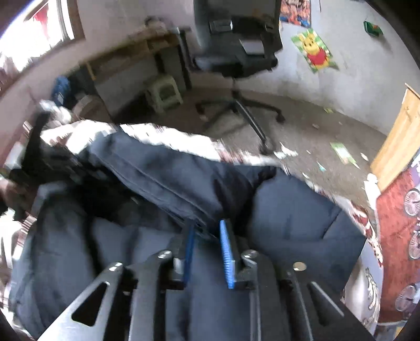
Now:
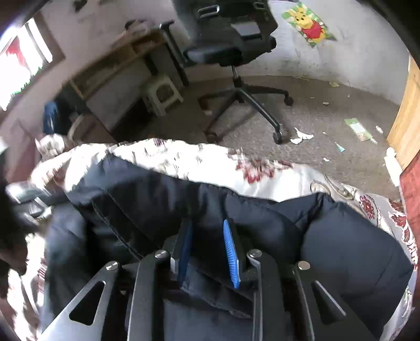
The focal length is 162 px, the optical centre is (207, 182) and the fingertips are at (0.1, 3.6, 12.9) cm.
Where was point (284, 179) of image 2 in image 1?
[249, 160]
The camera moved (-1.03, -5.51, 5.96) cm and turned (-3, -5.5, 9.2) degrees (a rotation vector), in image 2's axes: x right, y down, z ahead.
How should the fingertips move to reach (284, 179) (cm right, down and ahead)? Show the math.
Match in image 1: (249, 160)
Lens distortion: small
Corrected for the turn = (249, 160) rotated by (3, 5.5, -9.2) degrees = (262, 143)
Shift in y = 143 - 179 = -36 px
Pixels from centre = 143 - 182 = -39 px
Depth = (focal length * move down - pixels from centre * move ahead) / shift = (162 * (-5.51) - (-39) * 5.96) / (-36) = (-892.62 - (-232.44)) / (-36) = -660.18 / (-36) = 18.3 cm
Right of the camera ≈ 9.4 cm
Down from the camera ≈ -0.3 cm
Offset = (right, down, depth) - fingertips = (9.4, -0.3, 18.3) - (0.1, 3.6, 12.9) = (9.3, -3.9, 5.4) cm
Between the fingers? no
